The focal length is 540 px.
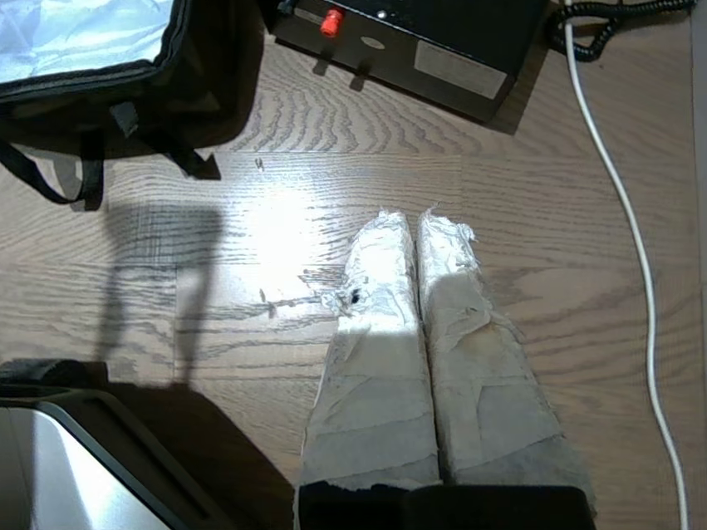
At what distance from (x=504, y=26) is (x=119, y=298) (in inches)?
19.81

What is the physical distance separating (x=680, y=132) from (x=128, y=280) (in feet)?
2.167

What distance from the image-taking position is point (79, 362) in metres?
0.620

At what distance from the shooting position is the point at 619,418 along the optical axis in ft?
1.917

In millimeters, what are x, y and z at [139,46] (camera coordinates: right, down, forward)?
(-255, -261, 642)

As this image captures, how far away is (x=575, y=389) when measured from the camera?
587 mm

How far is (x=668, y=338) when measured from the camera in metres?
0.586

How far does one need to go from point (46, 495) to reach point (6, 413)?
0.060 m

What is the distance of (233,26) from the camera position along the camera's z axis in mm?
595

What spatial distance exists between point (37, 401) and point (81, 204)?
1.092ft

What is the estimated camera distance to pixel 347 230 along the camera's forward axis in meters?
0.618

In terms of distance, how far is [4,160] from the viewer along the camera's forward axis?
20.72 inches

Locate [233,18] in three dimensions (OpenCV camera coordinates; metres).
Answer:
(-0.132, -0.272, 0.592)

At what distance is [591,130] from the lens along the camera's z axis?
0.606m

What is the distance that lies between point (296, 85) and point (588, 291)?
0.412m

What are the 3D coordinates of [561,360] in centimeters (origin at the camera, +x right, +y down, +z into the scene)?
(23.2, 10.6, 59.1)

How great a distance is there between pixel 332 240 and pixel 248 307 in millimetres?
123

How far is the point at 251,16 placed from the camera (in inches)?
24.88
